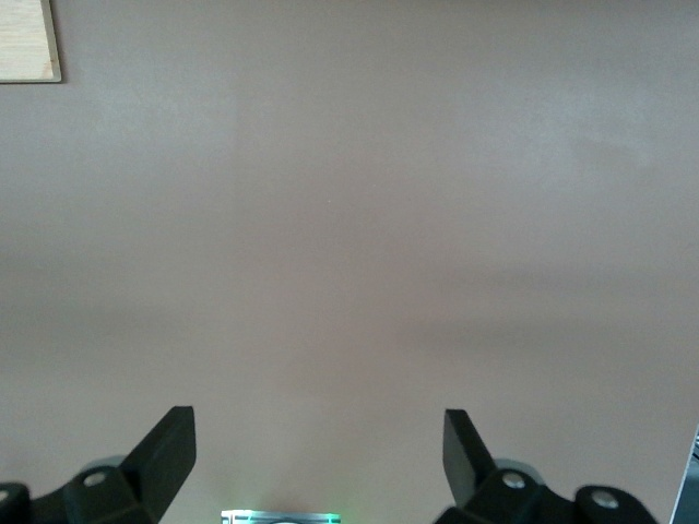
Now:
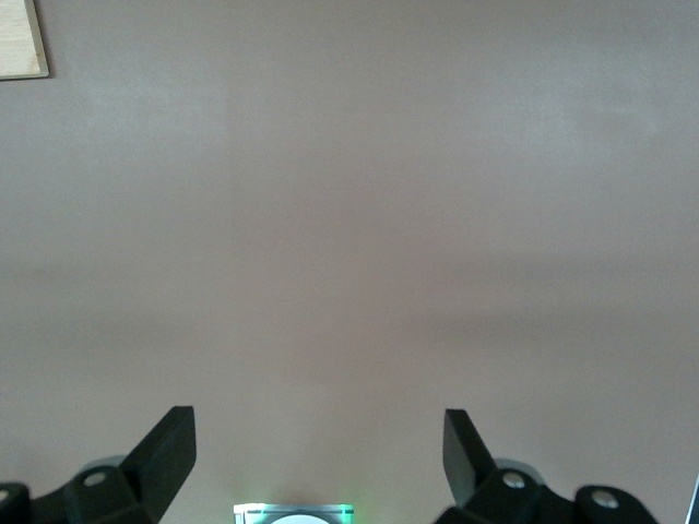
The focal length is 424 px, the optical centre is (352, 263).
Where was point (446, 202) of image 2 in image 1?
[444, 222]
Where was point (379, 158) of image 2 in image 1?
[382, 177]
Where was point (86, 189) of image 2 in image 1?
[92, 193]
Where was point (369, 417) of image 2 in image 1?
[360, 428]
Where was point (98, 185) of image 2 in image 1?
[104, 189]
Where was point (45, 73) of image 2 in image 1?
[58, 79]
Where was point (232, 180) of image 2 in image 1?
[236, 191]
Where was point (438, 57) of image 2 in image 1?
[443, 82]
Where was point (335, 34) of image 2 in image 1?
[345, 55]
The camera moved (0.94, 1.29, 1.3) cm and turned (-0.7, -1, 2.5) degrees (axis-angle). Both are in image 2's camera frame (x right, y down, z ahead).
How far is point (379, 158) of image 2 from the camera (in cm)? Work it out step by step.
Match in image 1: (382, 177)
Lens distortion: small
Without the rotation = (382, 177) rotated by (0.7, 1, -2.5) degrees = (386, 170)
Disparity in y = 170 - 158 = 12 px
Pixels from centre = 170 - 263 = -93 px
Depth = (focal length · move down - pixels from centre · move ahead) / disparity = (424 · 1.29 - (-93) · 1.3) / 12 = (546.96 - (-120.9)) / 12 = 667.86 / 12 = 55.7 cm
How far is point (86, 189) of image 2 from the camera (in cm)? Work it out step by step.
Match in image 1: (92, 193)
Lens distortion: small
Without the rotation = (92, 193) rotated by (0.7, 1, -2.5) degrees = (99, 200)
Disparity in x = 99 - 86 = 13 px
Pixels from centre = 99 - 352 = -253 px
Depth = (focal length · move right - pixels from centre · move ahead) / disparity = (424 · 0.94 - (-253) · 1.3) / 13 = (398.56 - (-328.9)) / 13 = 727.46 / 13 = 56.0 cm
